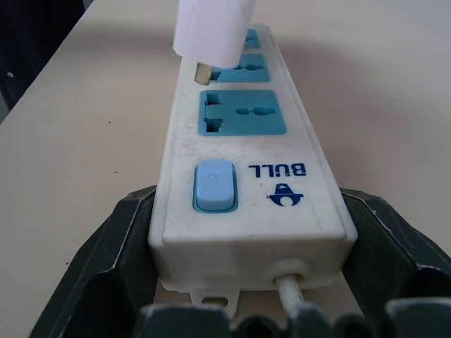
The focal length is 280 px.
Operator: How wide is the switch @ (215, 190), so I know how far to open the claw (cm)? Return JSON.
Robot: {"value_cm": 1.0}
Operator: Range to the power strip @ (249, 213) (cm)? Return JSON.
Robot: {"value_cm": 7.4}
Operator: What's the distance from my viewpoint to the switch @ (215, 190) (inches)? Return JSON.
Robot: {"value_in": 3.0}
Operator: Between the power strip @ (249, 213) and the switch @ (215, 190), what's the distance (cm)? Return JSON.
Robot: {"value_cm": 1.1}
